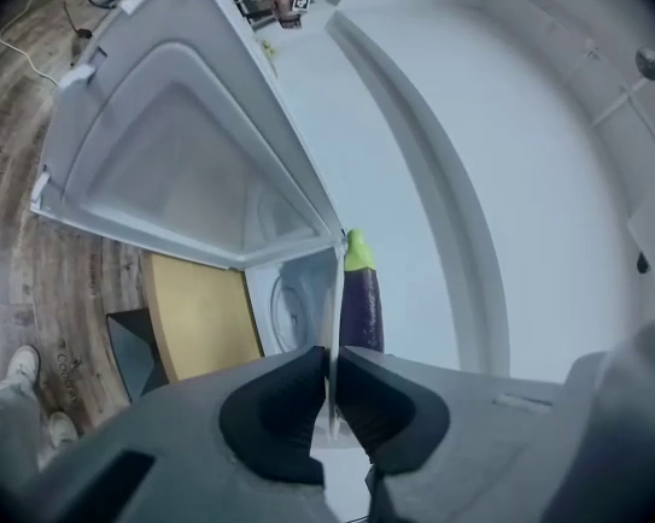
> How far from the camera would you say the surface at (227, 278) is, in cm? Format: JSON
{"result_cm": 35}
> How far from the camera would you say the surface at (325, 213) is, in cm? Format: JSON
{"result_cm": 24}
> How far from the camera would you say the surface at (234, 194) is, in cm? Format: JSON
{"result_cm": 18}
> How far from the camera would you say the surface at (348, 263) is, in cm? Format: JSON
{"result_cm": 14}
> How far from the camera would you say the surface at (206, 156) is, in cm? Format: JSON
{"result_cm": 12}
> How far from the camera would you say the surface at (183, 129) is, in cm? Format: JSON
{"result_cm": 9}
